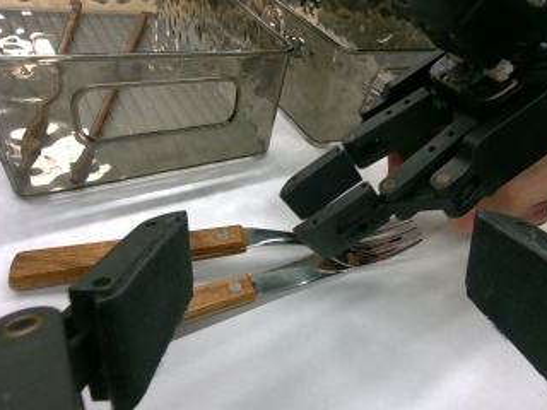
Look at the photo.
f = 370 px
The range from the camera to the spot at (103, 76) is 0.172 meters.
The distance separating the fork tines at (387, 240) and the spot at (67, 26) is roughly 0.334 meters.
The image puts the fork tines at (387, 240) at a depth of 0.222 meters.
Ranking the spot at (67, 26) and the spot at (438, 180) by depth, the farther comes out as the spot at (67, 26).
For the spot at (175, 16) versus the spot at (515, 369), closer to the camera is the spot at (515, 369).
The distance from the camera to the spot at (94, 210) is 0.201 meters.
The estimated distance from the spot at (94, 210) to the spot at (19, 199) is 0.037 meters.
